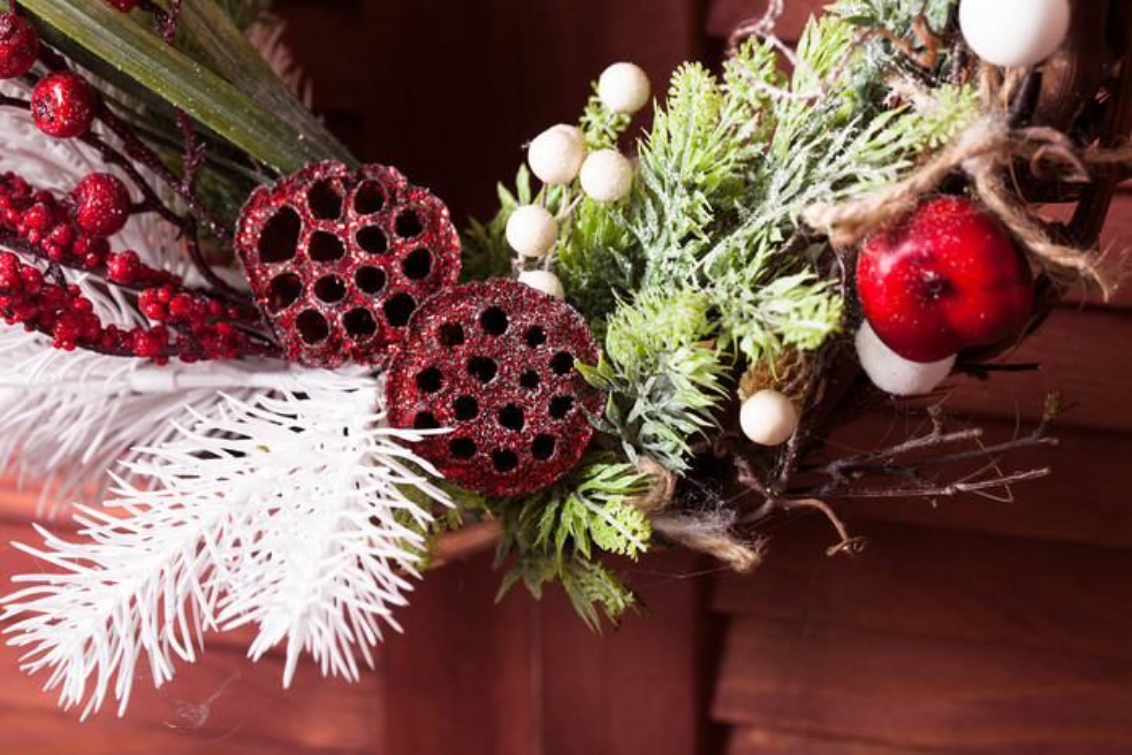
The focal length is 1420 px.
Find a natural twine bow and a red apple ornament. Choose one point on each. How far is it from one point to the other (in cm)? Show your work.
Natural twine bow: at (987, 180), depth: about 32.7 cm
Red apple ornament: at (943, 280), depth: about 32.4 cm
Difference across the image: about 2.6 cm
Depth difference = 32.7 - 32.4 = 0.3 cm
Distance = sqrt(difference across the image^2 + depth difference^2) = sqrt(2.6^2 + 0.3^2) = 2.6 cm
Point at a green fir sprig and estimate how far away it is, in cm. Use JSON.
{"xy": [573, 534], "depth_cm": 39.6}
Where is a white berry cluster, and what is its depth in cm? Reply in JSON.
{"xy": [574, 165], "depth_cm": 38.9}
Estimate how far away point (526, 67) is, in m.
0.495
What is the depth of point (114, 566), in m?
0.372
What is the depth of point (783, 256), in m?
0.369
